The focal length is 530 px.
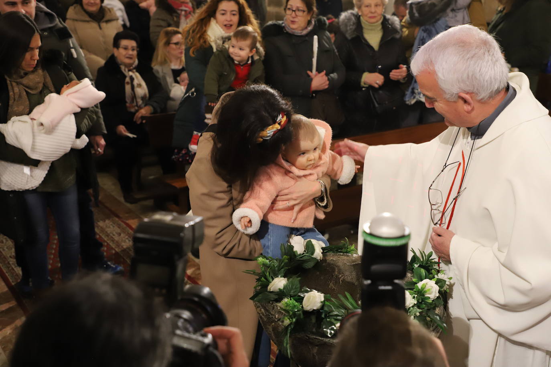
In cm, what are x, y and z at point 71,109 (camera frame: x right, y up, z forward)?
(-121, 44, 318)

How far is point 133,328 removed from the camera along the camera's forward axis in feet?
2.90

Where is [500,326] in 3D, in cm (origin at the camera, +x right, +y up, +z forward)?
(84, -54, 201)

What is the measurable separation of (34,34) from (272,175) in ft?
5.49

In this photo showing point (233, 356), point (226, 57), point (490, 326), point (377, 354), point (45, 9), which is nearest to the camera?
point (377, 354)

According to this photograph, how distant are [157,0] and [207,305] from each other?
215 inches

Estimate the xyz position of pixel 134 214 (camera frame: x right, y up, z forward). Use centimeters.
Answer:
(-136, -30, 516)

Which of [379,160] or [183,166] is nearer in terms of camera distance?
[379,160]

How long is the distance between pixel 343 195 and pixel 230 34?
1612 millimetres

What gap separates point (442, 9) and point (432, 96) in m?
3.54

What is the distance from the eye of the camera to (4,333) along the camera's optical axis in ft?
11.1

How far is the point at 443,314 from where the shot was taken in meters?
1.80

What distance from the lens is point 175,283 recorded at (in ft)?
3.54

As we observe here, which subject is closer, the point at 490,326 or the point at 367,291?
the point at 367,291

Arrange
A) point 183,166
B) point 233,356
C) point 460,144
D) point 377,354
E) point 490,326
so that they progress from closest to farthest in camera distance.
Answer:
point 377,354, point 233,356, point 490,326, point 460,144, point 183,166

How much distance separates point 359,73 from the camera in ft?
16.2

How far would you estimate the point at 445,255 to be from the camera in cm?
219

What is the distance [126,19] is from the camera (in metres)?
6.18

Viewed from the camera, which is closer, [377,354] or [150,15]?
[377,354]

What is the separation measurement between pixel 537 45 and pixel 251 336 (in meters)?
4.37

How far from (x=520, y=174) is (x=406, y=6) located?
4.45m

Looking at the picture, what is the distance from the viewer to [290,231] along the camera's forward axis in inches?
100

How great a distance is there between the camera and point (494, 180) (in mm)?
2117
